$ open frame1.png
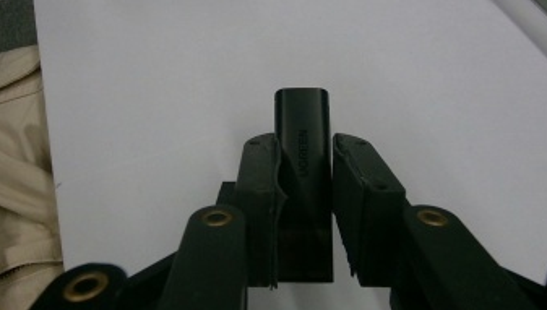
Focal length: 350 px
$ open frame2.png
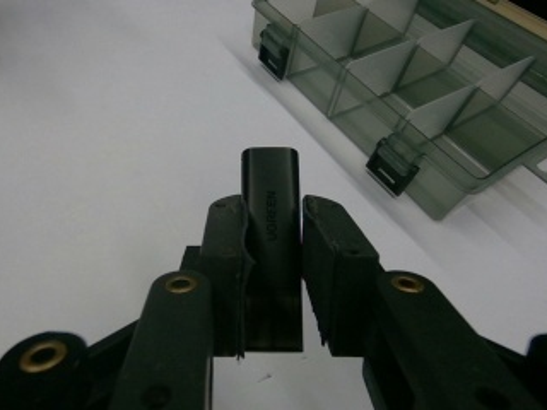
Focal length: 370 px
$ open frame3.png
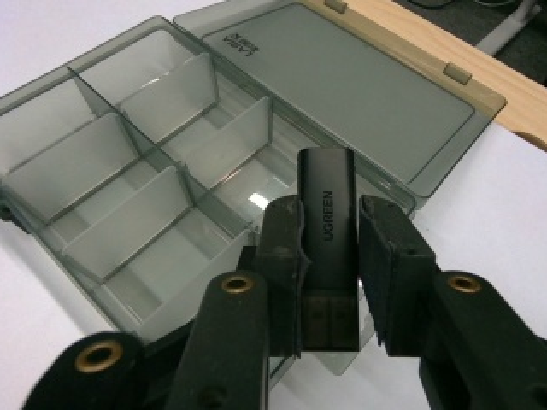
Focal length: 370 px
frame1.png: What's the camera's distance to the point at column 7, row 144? about 225 millimeters
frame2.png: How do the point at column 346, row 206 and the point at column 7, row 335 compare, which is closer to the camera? the point at column 7, row 335
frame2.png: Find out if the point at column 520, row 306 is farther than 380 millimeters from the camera no
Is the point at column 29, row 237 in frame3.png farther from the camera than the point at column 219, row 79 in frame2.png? no
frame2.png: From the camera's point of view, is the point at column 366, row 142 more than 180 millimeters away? yes
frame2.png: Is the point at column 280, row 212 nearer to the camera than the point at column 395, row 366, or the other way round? the point at column 395, row 366
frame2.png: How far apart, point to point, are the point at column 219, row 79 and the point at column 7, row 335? about 202 millimeters
